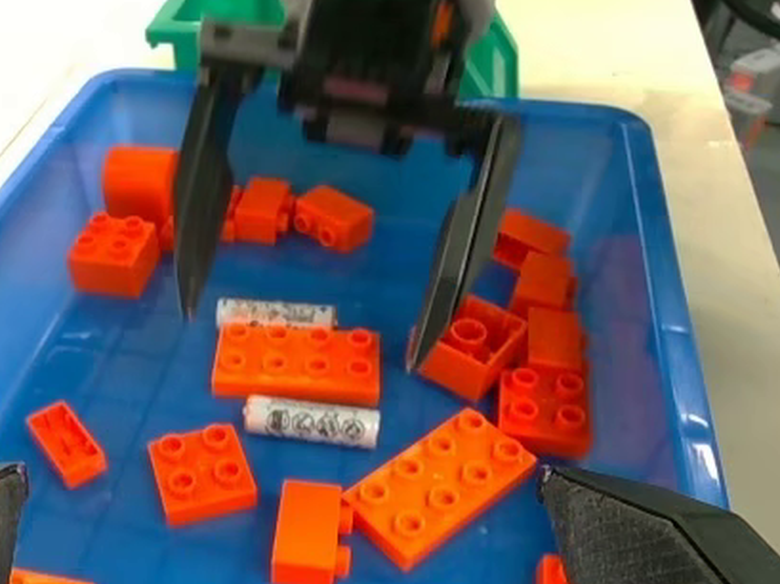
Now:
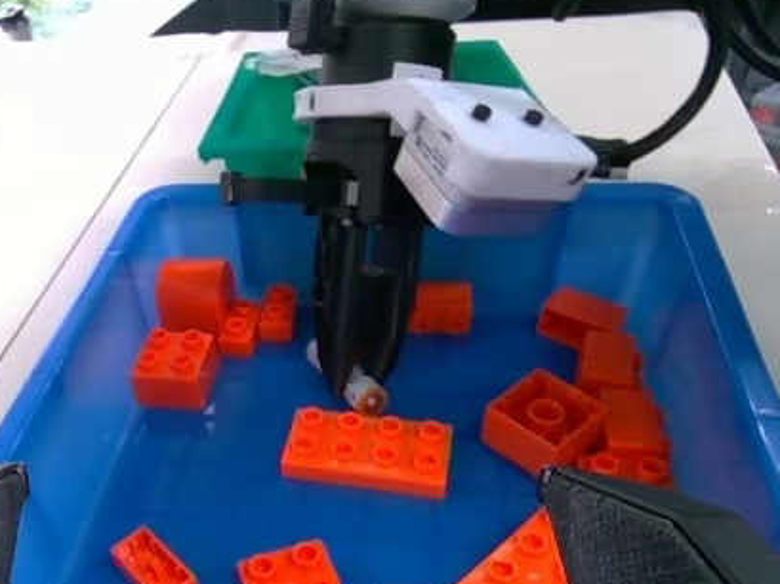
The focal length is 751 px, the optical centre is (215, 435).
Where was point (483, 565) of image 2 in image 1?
[390, 463]
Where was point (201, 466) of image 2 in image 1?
[128, 351]
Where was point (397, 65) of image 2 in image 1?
out of view
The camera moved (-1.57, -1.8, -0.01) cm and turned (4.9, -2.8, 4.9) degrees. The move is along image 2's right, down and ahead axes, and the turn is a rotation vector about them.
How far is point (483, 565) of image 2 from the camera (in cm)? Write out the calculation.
Same point in image 1: (390, 463)
Lens distortion: small
Without the rotation = (390, 463) rotated by (-4.9, 2.8, -4.9) degrees = (435, 511)
Disparity in y = 511 - 565 = -54 px
Pixels from centre = 511 - 435 = 76 px
Depth = (focal length * move down - pixels from centre * move ahead) / disparity = (751 * (-1.8) - 76 * (-0.01)) / (-54) = (-1351.8 - (-0.76)) / (-54) = -1351.04 / (-54) = 25.0 cm
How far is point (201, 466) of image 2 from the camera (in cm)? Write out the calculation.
Same point in image 1: (128, 351)
Lens distortion: small
Without the rotation = (128, 351) rotated by (-4.9, 2.8, -4.9) degrees = (161, 422)
Disparity in y = 422 - 466 = -44 px
Pixels from centre = 422 - 435 = -13 px
Depth = (focal length * move down - pixels from centre * move ahead) / disparity = (751 * (-1.8) - (-13) * (-0.01)) / (-44) = (-1351.8 - 0.13) / (-44) = -1351.93 / (-44) = 30.7 cm
